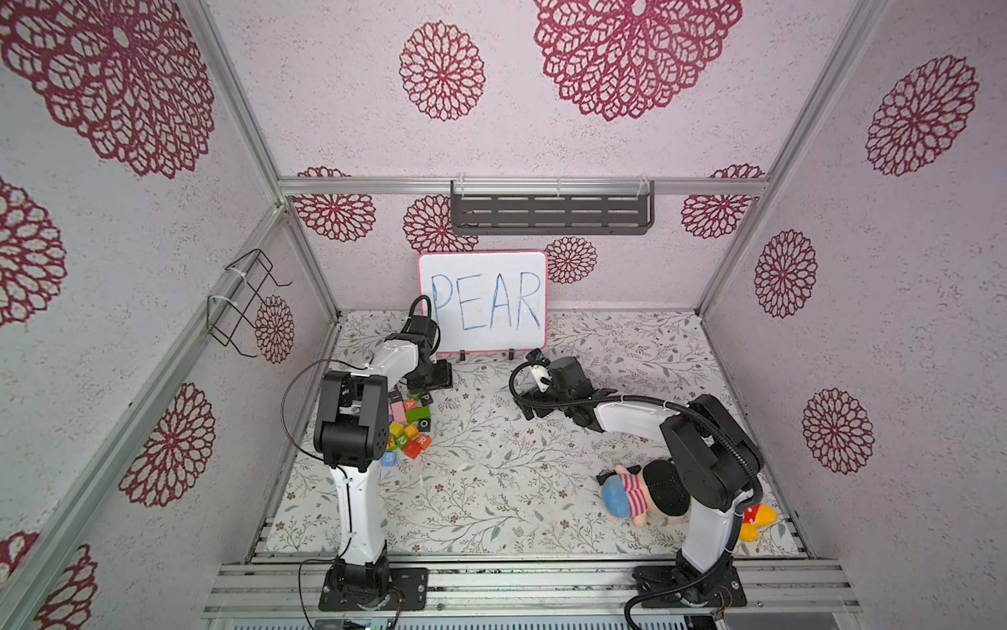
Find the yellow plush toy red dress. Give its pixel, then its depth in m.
(756, 516), 0.794 m
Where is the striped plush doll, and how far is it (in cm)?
(651, 493), 80.6 cm
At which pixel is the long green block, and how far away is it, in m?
(413, 416), 0.995 m
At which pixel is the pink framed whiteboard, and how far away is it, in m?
(479, 302), 1.070 m
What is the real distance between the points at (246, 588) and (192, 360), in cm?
46.2
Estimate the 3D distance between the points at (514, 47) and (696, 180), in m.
0.521
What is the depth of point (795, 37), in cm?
74.3
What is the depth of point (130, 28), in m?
0.587
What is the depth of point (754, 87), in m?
0.808
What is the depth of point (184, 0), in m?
0.675
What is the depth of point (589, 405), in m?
0.719
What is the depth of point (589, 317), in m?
1.232
